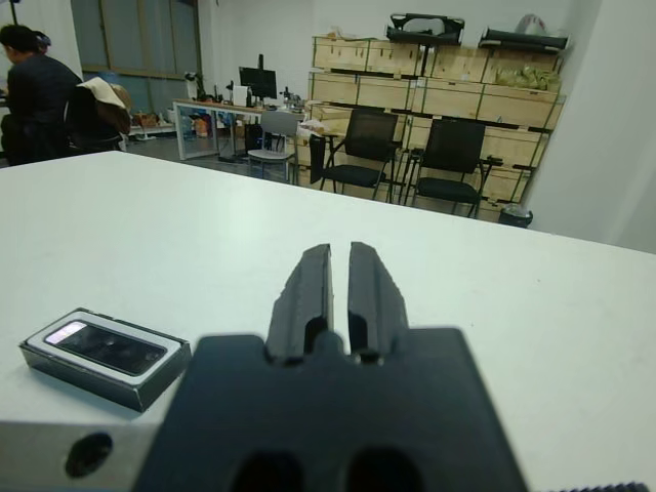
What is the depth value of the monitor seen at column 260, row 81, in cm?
366.7 cm
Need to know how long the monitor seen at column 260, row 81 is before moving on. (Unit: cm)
45.3 cm
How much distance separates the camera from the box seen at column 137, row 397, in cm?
19.2 cm
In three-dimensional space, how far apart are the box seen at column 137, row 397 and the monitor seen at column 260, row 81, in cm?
423.4 cm
